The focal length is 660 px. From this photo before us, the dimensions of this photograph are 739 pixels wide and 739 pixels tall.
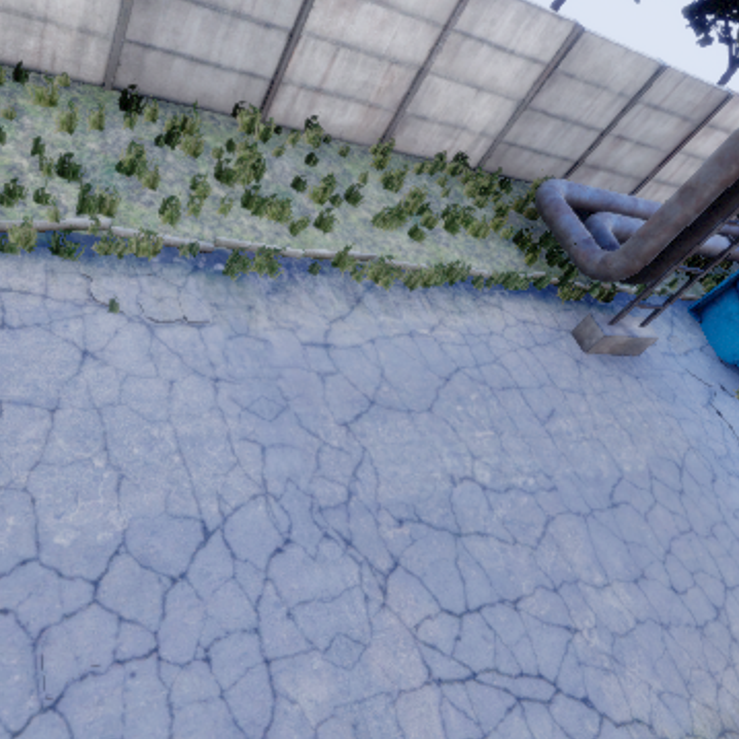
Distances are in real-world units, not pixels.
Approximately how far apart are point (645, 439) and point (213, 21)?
34.5ft

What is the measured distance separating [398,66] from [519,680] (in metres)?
11.0

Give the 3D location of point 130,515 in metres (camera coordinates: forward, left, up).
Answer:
(6.73, 2.49, -1.52)

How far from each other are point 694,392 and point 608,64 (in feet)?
24.2

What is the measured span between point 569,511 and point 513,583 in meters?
1.90

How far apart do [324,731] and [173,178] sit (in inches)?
326

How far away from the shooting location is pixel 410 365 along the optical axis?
34.2ft

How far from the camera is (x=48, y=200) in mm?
8264

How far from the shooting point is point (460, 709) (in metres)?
7.20

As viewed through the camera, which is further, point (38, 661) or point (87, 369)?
point (87, 369)

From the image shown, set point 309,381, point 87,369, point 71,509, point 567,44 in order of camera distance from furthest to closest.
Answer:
point 567,44
point 309,381
point 87,369
point 71,509

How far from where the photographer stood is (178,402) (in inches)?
310

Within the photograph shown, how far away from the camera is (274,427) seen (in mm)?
8362

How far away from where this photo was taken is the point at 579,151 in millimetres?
16905

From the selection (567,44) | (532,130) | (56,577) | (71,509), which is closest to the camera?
(56,577)

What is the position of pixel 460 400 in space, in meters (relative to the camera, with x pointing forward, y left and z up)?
(10.47, -1.41, -0.49)

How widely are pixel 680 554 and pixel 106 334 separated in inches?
363

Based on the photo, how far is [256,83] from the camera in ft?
39.8

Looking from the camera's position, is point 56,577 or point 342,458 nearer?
point 56,577

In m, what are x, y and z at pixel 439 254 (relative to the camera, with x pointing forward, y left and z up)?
(12.95, -1.34, 2.25)

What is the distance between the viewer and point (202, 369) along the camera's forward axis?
27.5ft

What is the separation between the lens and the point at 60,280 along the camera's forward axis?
8.16 metres

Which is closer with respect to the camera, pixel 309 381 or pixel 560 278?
pixel 309 381
